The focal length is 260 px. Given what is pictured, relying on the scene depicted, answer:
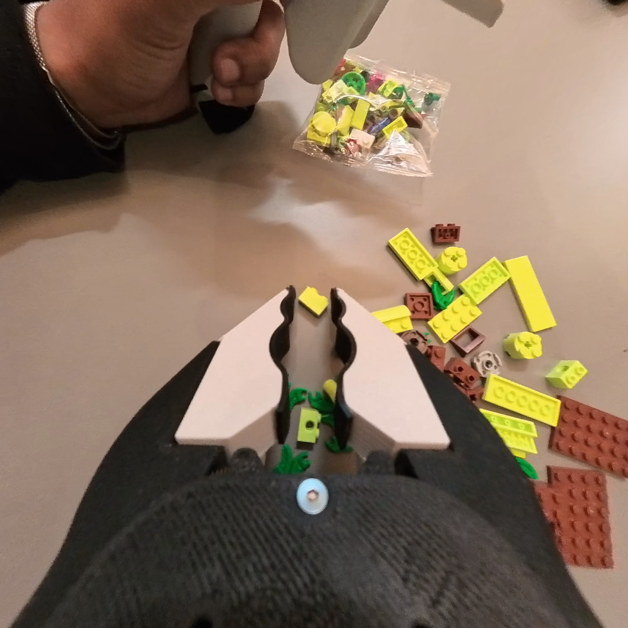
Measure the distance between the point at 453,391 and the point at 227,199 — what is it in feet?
0.55

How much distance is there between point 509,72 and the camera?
20.3 cm

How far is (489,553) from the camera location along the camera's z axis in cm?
4.3

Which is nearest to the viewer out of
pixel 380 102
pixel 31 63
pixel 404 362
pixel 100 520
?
pixel 100 520

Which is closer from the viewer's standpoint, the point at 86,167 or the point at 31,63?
the point at 31,63

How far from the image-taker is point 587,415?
15.7 centimetres

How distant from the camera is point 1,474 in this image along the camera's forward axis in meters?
0.14

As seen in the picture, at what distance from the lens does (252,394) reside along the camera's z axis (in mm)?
75

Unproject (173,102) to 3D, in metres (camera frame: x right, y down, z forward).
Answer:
(-0.084, -0.126, 0.157)

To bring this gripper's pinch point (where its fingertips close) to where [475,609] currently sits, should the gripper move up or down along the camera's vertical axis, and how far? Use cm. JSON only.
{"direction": "down", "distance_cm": 5.7}

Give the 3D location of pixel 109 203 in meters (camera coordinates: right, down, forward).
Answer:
(-0.129, -0.070, 0.166)

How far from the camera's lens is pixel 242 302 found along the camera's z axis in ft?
0.53

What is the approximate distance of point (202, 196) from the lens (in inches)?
6.74

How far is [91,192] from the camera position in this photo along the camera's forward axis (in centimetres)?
16.6

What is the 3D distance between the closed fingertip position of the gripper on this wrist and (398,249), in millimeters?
63

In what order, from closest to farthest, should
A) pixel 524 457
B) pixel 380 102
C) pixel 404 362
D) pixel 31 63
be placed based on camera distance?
pixel 404 362, pixel 31 63, pixel 524 457, pixel 380 102

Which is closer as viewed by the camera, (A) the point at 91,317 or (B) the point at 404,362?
(B) the point at 404,362

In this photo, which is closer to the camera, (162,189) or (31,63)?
(31,63)

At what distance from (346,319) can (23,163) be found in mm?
188

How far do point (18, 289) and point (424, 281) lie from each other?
24.5 centimetres

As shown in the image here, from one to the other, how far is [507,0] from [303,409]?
0.36 meters

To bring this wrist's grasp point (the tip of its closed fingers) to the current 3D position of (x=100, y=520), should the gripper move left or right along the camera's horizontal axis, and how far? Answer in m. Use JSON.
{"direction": "left", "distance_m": 0.040}

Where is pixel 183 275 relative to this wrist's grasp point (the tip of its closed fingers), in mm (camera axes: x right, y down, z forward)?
(-80, -9, 9)

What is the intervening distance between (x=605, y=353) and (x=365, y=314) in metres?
0.18

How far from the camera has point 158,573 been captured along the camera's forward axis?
41 mm

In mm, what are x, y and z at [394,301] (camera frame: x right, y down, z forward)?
(51, -8, 167)

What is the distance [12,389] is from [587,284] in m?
0.35
